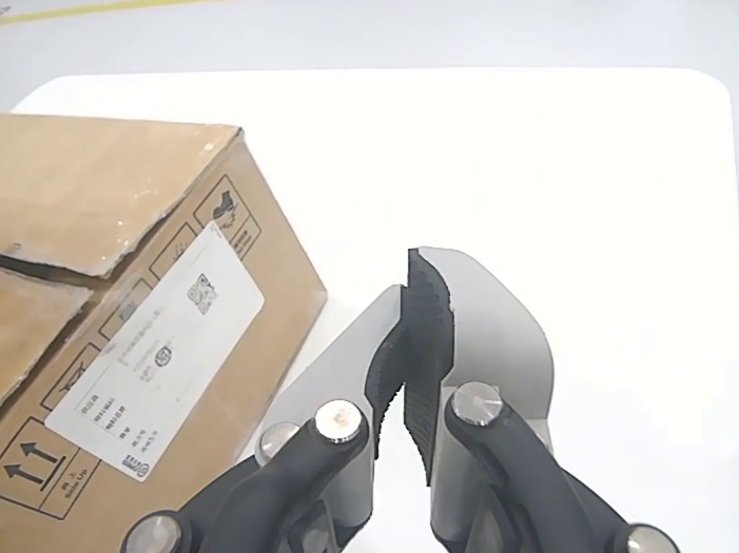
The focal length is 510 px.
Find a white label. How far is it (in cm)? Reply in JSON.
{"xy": [139, 390], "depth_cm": 26.6}
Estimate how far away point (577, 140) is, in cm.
45.8
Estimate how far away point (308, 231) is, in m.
0.460
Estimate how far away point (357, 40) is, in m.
1.906
